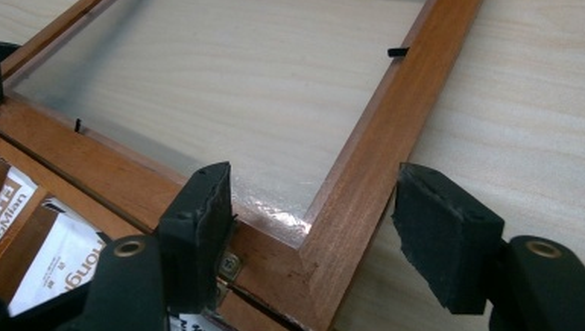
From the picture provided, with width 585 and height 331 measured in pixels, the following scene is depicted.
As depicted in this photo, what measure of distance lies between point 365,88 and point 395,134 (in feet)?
0.20

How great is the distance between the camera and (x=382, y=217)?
0.334 ft

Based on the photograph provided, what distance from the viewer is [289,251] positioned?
99mm

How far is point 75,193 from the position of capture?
12.9cm

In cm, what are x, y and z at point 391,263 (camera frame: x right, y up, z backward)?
(4.0, -4.0, -13.5)

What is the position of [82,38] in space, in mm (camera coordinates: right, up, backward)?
(-174, 105, -267)

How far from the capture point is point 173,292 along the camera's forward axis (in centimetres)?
7.1

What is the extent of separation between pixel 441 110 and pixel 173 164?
143 millimetres

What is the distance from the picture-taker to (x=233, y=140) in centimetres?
18.1

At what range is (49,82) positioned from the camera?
25.7cm

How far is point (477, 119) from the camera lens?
0.483 feet

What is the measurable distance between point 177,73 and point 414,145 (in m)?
0.17

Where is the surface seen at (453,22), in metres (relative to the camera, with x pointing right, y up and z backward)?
(0.067, 0.060, -0.137)

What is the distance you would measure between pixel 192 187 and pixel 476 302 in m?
0.07

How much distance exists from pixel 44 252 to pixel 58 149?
46 mm

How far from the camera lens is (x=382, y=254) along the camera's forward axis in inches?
5.41

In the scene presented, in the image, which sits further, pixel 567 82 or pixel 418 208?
pixel 567 82

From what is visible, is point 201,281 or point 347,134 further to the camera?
point 347,134

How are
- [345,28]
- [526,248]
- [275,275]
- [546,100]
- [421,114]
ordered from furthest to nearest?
[345,28] → [546,100] → [421,114] → [275,275] → [526,248]

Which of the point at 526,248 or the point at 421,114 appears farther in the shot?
the point at 421,114

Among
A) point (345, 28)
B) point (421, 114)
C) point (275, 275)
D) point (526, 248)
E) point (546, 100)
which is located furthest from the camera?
point (345, 28)

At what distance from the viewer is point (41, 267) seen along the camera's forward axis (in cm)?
13.2

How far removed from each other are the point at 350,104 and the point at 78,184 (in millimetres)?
130
